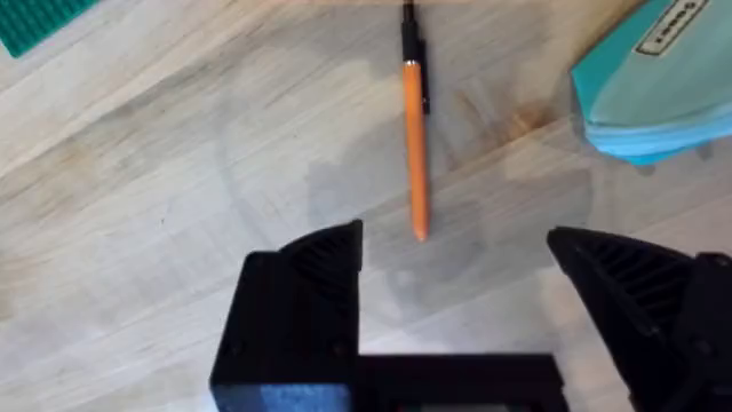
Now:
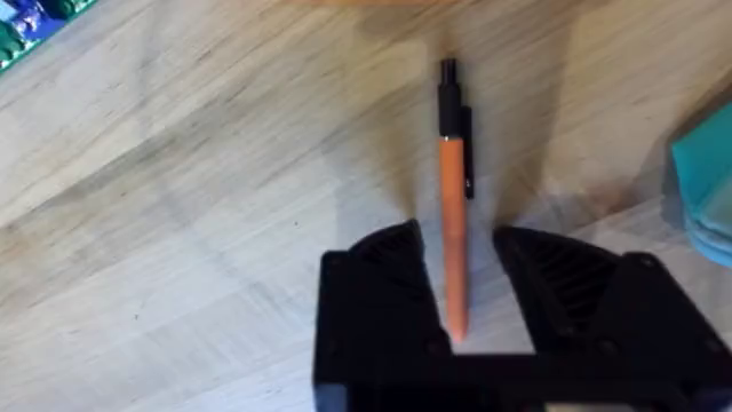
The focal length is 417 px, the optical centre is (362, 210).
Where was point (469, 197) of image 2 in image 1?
[426, 113]
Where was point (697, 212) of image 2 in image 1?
[589, 113]
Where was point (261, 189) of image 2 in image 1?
[269, 107]
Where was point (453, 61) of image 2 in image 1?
[411, 3]
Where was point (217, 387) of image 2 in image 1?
[224, 285]
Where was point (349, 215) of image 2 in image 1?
[336, 129]
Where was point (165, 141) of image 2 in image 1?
[198, 68]
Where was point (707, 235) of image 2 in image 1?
[593, 127]
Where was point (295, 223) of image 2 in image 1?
[295, 136]
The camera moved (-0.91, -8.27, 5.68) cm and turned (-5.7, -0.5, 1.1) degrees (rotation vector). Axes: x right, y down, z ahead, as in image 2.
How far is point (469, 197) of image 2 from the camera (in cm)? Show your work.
Same point in image 1: (426, 113)
Lens distortion: small
With the camera's turn undone = (426, 113) rotated by (5.7, 0.5, -1.1) degrees = (429, 67)
Disparity in y = 67 - 197 = -130 px
Pixels from centre = 67 - 210 = -143 px
Depth = (focal length * move down - pixels from centre * move ahead) / disparity = (417 * (-8.27) - (-143) * 5.68) / (-130) = (-3448.59 - (-812.24)) / (-130) = -2636.35 / (-130) = 20.3 cm
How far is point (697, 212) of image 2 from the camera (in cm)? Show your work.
Same point in image 1: (589, 113)
Lens distortion: small
With the camera's turn undone = (589, 113) rotated by (5.7, 0.5, -1.1) degrees = (598, 63)
Disparity in y = 63 - 212 = -149 px
Pixels from centre = 63 - 210 = -147 px
Depth = (focal length * move down - pixels from centre * move ahead) / disparity = (417 * (-8.27) - (-147) * 5.68) / (-149) = (-3448.59 - (-834.96)) / (-149) = -2613.63 / (-149) = 17.5 cm
